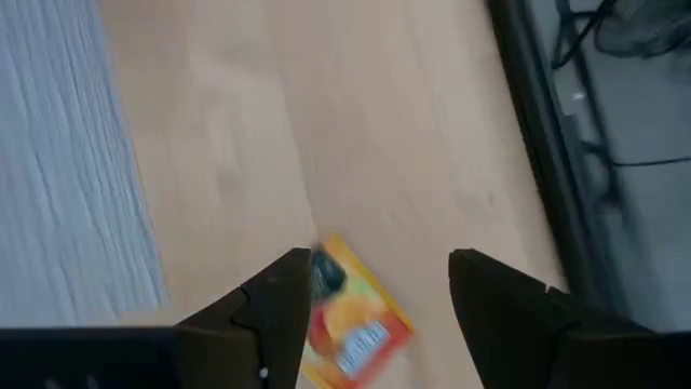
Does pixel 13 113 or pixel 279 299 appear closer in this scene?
pixel 279 299

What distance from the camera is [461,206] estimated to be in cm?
23.4

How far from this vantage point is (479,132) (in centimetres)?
24.6

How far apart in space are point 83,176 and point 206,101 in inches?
2.98

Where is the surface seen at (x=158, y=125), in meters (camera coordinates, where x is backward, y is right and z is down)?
(-0.196, -0.106, -0.040)

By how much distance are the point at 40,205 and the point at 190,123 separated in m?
0.084

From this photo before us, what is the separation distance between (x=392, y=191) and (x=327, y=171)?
0.043 metres

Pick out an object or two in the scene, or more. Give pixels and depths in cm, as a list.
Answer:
- loose orange tea sachet (351, 323): 20.6 cm

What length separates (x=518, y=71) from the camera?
249 millimetres

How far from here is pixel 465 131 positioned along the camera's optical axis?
0.243 m

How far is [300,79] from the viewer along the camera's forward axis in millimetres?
219

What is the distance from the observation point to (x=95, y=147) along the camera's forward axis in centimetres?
18.6

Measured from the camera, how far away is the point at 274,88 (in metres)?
0.215

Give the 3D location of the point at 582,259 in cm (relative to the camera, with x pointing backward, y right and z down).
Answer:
(-23.6, 16.0, 4.3)

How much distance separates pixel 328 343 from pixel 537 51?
0.246 m

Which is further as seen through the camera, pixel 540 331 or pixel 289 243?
pixel 289 243

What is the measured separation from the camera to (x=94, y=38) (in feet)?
0.635

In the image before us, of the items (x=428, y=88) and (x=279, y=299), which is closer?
(x=279, y=299)
